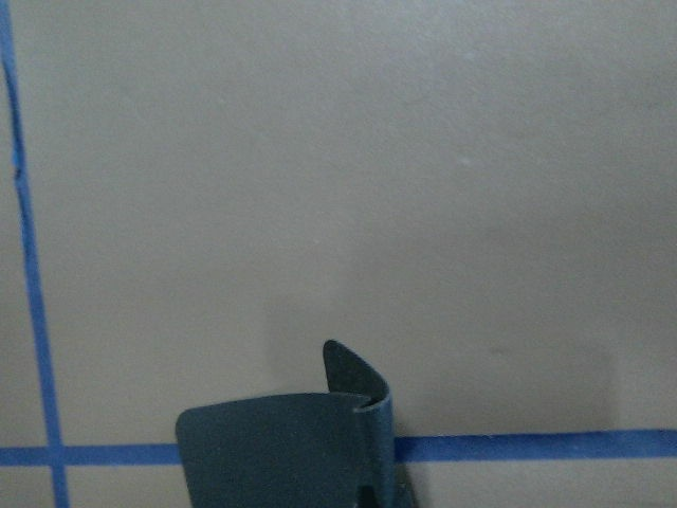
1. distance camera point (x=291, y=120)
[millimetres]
215
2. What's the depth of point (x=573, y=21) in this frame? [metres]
0.181
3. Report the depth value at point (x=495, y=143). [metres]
0.191
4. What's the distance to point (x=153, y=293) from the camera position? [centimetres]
24.3
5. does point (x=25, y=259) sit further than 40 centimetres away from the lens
No.
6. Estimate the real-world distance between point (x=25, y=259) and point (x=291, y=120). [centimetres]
17.3
